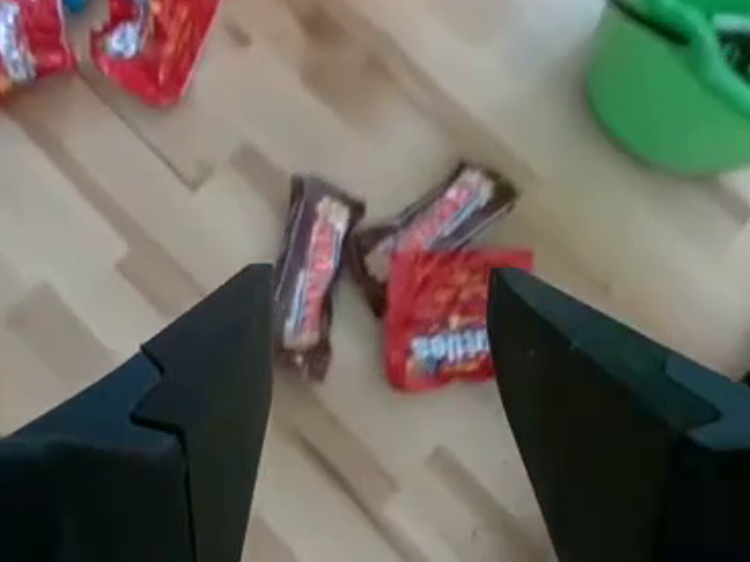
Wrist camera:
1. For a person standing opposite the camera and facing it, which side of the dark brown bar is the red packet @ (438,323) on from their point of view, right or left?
left
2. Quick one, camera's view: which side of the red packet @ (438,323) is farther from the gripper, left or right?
right
